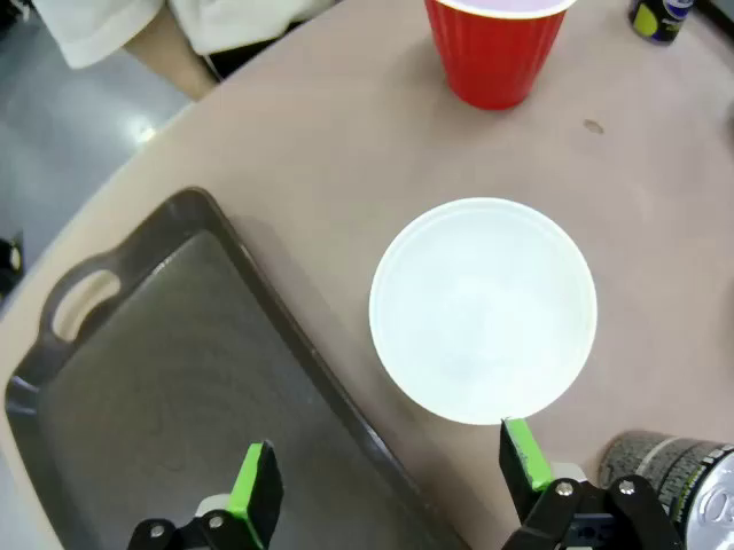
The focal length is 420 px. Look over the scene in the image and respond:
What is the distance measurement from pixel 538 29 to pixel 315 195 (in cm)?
16.9

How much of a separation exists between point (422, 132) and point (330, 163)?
6.6cm

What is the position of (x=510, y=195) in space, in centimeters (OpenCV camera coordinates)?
(10.0, -5.8, 25.5)

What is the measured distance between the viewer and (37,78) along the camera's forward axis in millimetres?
1413

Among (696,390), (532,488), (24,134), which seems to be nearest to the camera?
(532,488)

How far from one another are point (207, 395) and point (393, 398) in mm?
113

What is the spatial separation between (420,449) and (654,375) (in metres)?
0.166

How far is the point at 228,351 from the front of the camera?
242 mm

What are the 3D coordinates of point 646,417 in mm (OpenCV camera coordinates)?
(191, 89, 219)

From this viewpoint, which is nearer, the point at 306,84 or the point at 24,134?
the point at 306,84

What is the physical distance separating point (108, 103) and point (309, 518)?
165.4 cm

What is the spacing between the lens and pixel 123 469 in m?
0.232

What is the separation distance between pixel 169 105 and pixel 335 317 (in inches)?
53.51

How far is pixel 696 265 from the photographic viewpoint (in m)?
0.238

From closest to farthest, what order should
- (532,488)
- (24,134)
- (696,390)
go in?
(532,488), (696,390), (24,134)

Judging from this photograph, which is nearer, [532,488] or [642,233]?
[532,488]

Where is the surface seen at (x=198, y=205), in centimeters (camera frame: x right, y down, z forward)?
(-10.5, -5.2, 25.8)

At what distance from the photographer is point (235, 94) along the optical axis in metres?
0.279

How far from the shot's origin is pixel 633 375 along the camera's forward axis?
22.6cm

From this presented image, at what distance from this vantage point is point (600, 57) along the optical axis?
279 millimetres

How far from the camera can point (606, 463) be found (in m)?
0.209

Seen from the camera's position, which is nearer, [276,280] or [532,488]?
[532,488]

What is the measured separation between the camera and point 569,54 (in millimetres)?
279
